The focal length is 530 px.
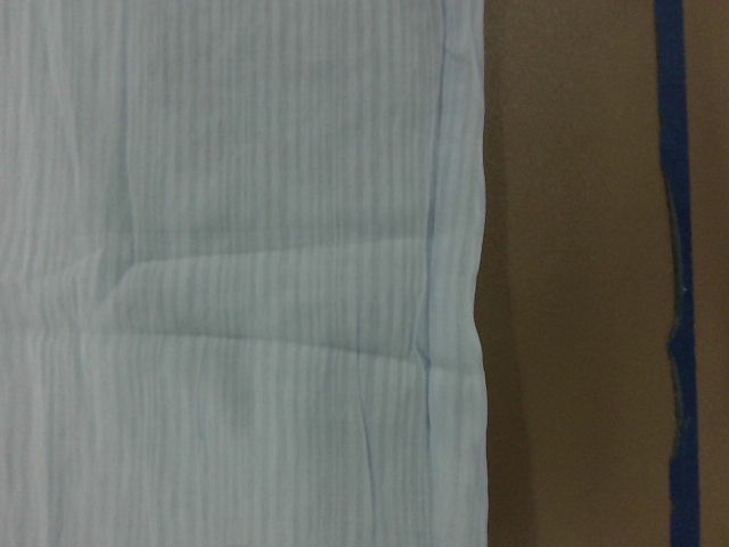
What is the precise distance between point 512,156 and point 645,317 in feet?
0.237

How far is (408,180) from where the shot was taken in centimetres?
18.6

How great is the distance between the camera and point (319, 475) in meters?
0.188

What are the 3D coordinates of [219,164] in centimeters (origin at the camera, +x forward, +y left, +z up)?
(19.2, 5.4, 3.9)

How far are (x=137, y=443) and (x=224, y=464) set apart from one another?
0.033 meters

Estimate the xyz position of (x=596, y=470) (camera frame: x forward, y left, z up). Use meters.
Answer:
(0.182, -0.080, -0.069)

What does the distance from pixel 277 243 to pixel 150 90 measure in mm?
73

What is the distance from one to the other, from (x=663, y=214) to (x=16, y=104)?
9.40 inches

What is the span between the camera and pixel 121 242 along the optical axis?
0.194 meters

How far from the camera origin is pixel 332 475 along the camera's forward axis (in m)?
0.187

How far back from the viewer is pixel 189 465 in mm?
191

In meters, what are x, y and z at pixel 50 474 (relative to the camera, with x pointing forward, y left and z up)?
(0.194, 0.116, -0.075)

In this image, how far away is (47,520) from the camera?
194mm

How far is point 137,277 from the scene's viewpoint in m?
0.193

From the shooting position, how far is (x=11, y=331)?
0.640 ft

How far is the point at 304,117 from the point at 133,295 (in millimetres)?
90

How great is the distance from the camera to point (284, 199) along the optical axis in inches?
7.50

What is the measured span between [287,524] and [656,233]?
16.5cm
